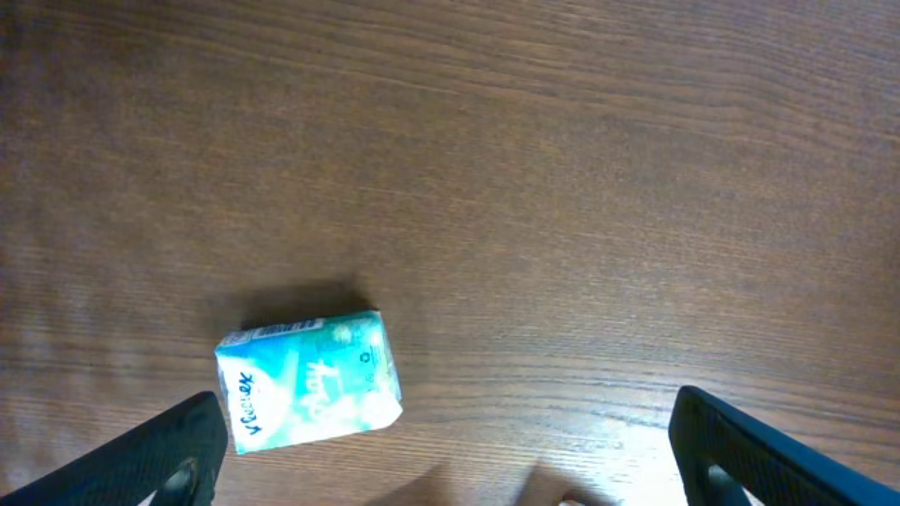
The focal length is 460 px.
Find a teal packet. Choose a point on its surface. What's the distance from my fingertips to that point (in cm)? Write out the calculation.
Where the fingertips would meet: at (447, 415), depth ≈ 9.5 cm
Teal packet: at (307, 373), depth ≈ 20.1 cm
Forward = object depth − fingertip depth = 20.1 − 9.5 = 10.6 cm
Right of the fingertips ≈ -6.3 cm
Down from the fingertips ≈ 1.9 cm
Straight-line distance = √(forward² + right² + down²) = √(10.6² + (-6.3)² + 1.9²) = 12.5 cm
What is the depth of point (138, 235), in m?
0.218
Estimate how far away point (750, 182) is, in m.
0.244
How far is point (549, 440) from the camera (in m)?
0.244
